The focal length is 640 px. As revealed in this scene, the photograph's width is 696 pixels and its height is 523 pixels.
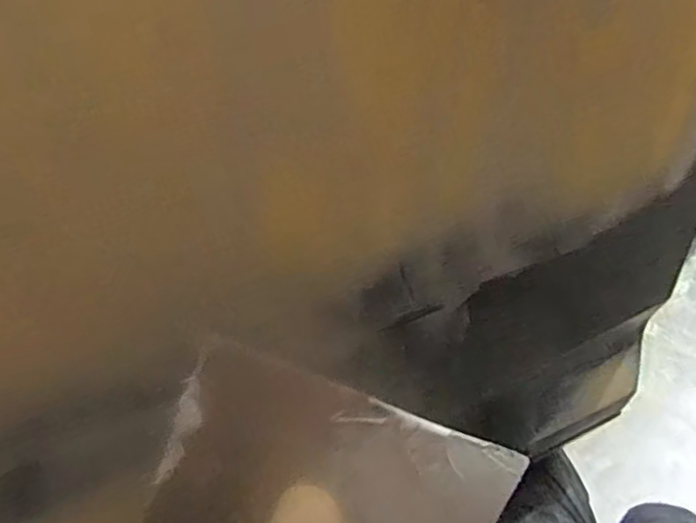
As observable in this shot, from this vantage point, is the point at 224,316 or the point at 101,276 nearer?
the point at 101,276

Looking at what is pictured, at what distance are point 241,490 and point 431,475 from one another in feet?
0.223

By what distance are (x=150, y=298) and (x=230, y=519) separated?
0.383 feet

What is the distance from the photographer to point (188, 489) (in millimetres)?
210

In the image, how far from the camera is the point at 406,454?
22.9 cm

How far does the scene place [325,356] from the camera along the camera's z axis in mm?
344

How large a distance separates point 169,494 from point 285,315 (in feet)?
0.431

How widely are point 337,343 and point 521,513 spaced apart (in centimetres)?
42.8

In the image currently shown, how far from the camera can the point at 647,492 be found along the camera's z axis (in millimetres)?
989

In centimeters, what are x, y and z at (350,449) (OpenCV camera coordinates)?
(0.1, 6.4, 22.2)

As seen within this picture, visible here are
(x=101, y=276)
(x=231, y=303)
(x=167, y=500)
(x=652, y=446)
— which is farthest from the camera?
(x=652, y=446)

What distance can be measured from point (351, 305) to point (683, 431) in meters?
0.935

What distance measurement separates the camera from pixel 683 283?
1257 millimetres

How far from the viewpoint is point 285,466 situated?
219 millimetres

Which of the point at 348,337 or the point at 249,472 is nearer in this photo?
the point at 249,472

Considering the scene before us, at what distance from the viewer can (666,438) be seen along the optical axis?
103.8 cm

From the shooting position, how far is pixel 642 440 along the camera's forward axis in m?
1.041

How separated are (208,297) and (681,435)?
99.5 centimetres

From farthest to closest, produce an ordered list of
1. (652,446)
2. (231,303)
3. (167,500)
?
(652,446) > (231,303) > (167,500)

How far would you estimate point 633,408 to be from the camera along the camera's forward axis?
3.554 ft

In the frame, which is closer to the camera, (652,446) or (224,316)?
(224,316)

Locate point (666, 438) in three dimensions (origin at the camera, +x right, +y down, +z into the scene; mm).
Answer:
(529, 294, 1038)

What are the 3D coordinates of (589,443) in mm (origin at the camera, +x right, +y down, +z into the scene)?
(405, 303, 1055)
